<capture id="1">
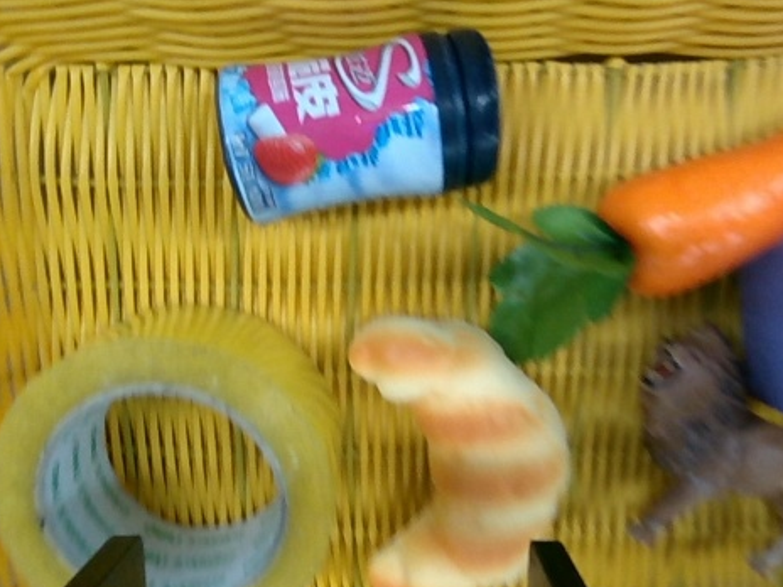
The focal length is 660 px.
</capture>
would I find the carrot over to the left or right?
right

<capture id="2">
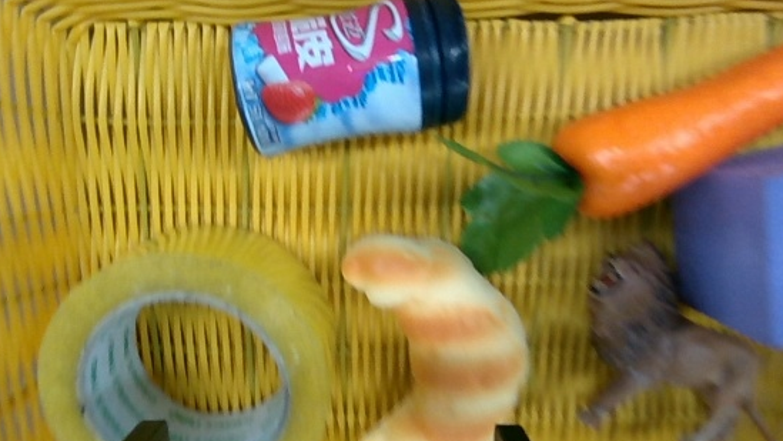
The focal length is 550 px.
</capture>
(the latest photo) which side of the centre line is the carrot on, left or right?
right

